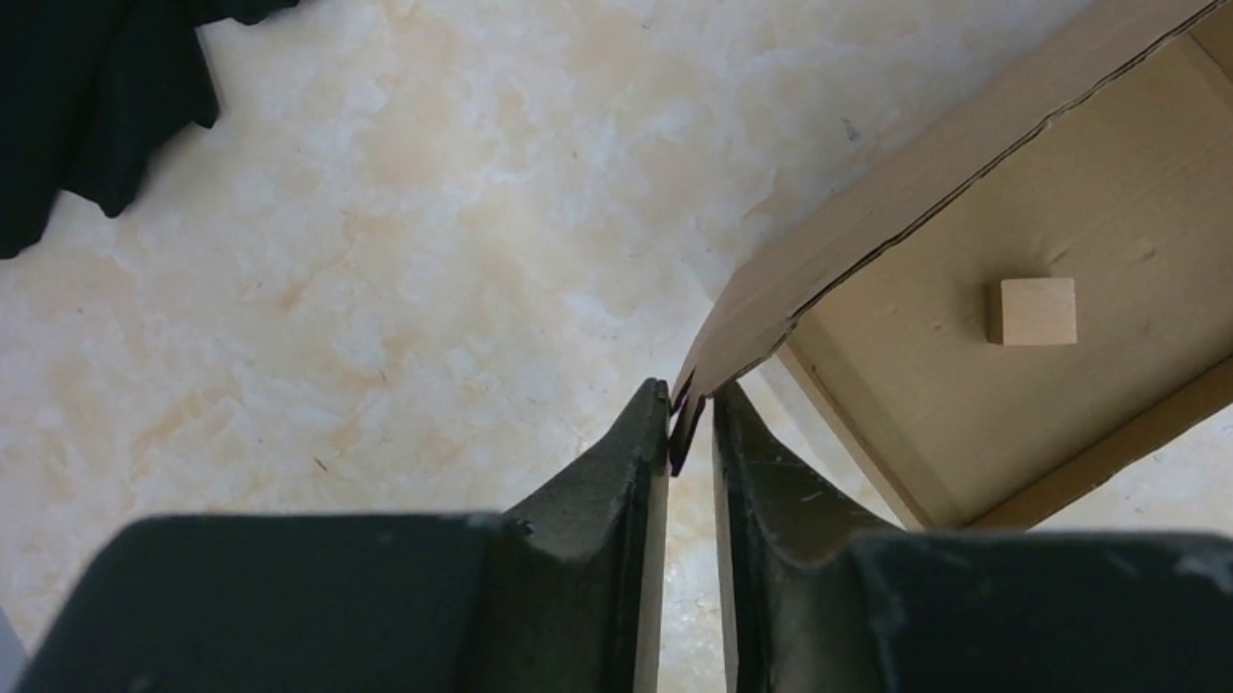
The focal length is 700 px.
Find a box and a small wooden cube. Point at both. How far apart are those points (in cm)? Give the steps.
Box: at (1140, 172), depth: about 26.7 cm
Small wooden cube: at (1031, 303), depth: about 25.2 cm
Offset across the image: about 7.2 cm
Depth offset = 26.7 - 25.2 = 1.5 cm
Distance = sqrt(offset across the image^2 + depth offset^2) = sqrt(7.2^2 + 1.5^2) = 7.4 cm
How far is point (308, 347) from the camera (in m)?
0.330
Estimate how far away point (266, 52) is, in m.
0.324
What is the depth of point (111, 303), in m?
0.346
